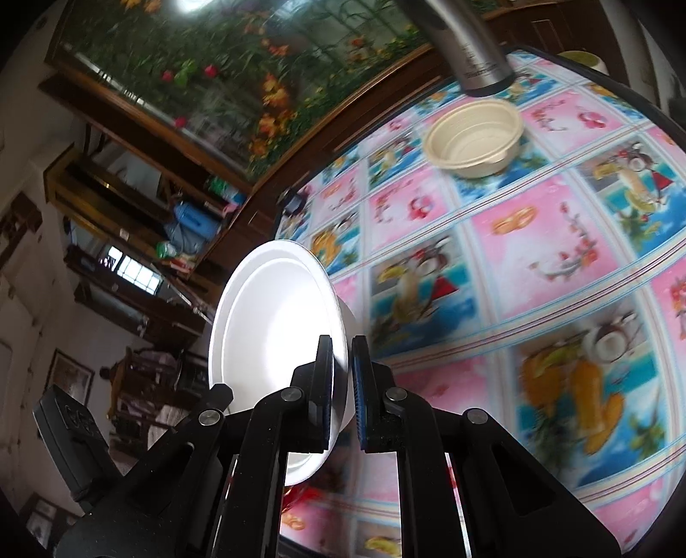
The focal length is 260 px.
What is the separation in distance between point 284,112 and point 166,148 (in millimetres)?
854

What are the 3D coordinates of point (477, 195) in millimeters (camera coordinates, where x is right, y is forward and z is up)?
(161, 267, 99)

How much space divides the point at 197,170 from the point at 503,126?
5.613 ft

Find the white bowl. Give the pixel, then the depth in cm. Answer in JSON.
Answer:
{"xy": [278, 339], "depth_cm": 20.6}

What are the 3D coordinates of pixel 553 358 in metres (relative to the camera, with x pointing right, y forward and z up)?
(0.160, 0.143, -0.058)

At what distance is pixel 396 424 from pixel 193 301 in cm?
238.6

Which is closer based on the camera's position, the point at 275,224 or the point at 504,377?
the point at 504,377

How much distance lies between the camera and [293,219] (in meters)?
0.643

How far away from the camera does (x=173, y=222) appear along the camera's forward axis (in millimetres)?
1625

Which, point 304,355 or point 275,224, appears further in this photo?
point 275,224

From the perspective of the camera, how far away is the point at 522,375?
15.7 cm

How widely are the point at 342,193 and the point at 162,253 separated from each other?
1876mm

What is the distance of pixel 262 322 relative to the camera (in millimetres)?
207

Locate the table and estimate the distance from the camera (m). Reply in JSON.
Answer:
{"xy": [514, 266], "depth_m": 0.201}

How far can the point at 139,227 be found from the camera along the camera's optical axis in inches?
67.10

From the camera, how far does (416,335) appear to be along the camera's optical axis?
0.249m

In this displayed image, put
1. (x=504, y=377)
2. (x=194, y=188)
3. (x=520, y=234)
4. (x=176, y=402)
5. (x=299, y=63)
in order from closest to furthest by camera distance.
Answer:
1. (x=504, y=377)
2. (x=520, y=234)
3. (x=299, y=63)
4. (x=176, y=402)
5. (x=194, y=188)

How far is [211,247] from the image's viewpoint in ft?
5.284

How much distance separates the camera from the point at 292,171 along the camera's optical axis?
53.23 inches
